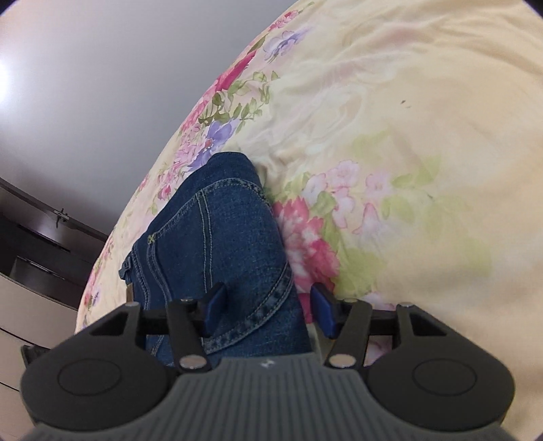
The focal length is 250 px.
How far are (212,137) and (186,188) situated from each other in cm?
17.9

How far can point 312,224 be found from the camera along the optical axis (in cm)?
15.9

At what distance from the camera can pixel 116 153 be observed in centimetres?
176.5

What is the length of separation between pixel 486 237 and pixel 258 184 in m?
0.16

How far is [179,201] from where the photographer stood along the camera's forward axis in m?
0.21

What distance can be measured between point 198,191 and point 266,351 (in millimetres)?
139

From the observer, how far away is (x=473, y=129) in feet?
0.31

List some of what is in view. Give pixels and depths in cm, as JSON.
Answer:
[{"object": "jeans", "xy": [217, 244], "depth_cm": 17.4}, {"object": "yellow bedspread", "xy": [407, 136], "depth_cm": 12.7}]

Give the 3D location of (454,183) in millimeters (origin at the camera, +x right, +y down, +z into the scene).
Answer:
(90, -22, 98)

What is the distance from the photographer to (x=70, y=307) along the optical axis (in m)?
1.59

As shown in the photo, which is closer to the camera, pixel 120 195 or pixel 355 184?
pixel 355 184

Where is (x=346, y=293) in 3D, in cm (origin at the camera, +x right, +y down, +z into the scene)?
(4.0, 3.4, 12.4)

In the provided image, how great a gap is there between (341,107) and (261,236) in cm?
11.9

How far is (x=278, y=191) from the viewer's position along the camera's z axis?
0.20 m

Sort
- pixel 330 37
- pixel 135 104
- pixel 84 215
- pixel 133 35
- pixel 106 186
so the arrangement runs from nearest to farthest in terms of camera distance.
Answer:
pixel 330 37
pixel 133 35
pixel 135 104
pixel 106 186
pixel 84 215

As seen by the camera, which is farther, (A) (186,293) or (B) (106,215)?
(B) (106,215)

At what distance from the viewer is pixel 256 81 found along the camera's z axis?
31.3 cm

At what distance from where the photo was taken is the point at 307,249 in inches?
6.08
